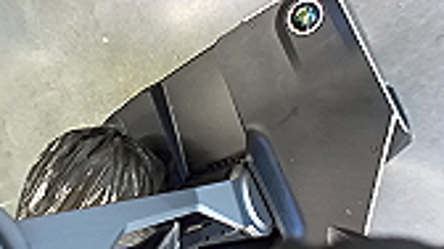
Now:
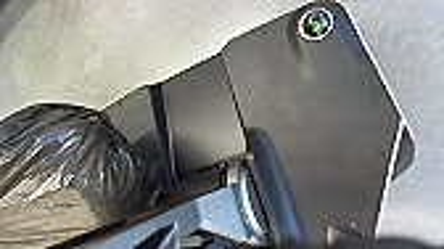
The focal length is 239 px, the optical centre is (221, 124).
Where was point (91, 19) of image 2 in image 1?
out of view
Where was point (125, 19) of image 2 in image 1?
out of view
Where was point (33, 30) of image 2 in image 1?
out of view
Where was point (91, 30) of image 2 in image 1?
out of view
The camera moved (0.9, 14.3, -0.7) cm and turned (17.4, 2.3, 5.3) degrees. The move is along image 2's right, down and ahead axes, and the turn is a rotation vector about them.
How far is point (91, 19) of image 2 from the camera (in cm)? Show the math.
Same point in image 1: out of view, so can't triangulate
Depth ≈ 100.8 cm
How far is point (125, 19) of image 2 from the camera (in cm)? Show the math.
Same point in image 1: out of view, so can't triangulate
Depth ≈ 93.3 cm
